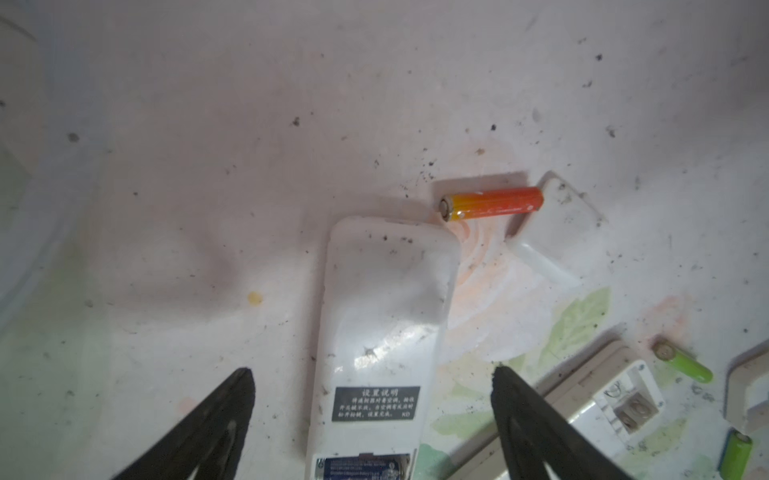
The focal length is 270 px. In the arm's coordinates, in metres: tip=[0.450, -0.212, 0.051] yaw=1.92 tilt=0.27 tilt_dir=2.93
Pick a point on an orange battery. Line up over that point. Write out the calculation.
Orange battery: at (516, 201)
Going straight down, the gripper lands at: (366, 354)
Offset right in the image ~ 0.064 m
Offset up in the image ~ 0.056 m
Image right, in the arm's axes = (cos(yaw), sin(yaw)) = (cos(1.92), sin(1.92)) = (-0.342, 0.940)
Image up, in the arm's axes = (-sin(yaw), cos(yaw)) = (-0.940, -0.342)
Move = offset right * image right + offset up * image up = 0.064 * (-0.342, 0.940) + 0.056 * (-0.940, -0.342) = (-0.075, 0.041) m
Goal = tip + move = (0.450, -0.212) + (-0.075, 0.041) = (0.375, -0.171) m
Length of the move = sqrt((-0.075)**2 + 0.041**2) = 0.085 m
Lined up before moving (within 0.02 m)? 0.085 >= 0.02, so no
